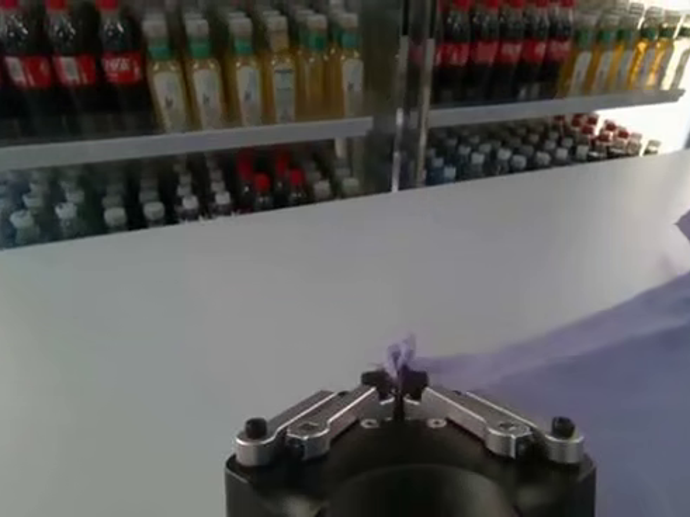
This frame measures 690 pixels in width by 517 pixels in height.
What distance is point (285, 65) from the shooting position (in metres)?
0.916

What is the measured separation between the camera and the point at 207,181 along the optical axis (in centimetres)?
109.0

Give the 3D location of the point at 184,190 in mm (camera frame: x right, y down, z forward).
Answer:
(-345, -147, 1020)

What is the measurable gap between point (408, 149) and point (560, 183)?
1.482 ft

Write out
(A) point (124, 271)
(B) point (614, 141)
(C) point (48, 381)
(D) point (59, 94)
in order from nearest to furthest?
1. (C) point (48, 381)
2. (A) point (124, 271)
3. (D) point (59, 94)
4. (B) point (614, 141)

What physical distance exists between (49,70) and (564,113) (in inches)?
44.64

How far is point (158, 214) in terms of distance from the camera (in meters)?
0.964

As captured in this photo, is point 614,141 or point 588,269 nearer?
point 588,269

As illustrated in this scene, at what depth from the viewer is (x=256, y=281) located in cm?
37.7

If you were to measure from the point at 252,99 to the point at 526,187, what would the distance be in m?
0.599

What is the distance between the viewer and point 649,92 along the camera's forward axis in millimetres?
1246

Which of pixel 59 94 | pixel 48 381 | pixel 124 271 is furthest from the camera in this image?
pixel 59 94

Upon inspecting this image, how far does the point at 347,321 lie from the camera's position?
33.9 cm

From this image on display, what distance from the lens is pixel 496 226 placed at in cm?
45.9

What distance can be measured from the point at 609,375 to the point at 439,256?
0.563 feet

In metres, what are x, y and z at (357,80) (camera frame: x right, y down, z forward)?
(0.028, -0.369, 0.968)

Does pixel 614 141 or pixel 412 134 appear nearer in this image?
pixel 412 134

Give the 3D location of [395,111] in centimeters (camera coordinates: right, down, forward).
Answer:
(10.5, -30.1, 95.3)

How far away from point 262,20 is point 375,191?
41.8cm

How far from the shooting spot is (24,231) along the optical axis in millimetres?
896

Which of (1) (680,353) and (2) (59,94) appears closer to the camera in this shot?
(1) (680,353)

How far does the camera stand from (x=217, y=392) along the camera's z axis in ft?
0.927

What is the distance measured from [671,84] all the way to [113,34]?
55.64 inches
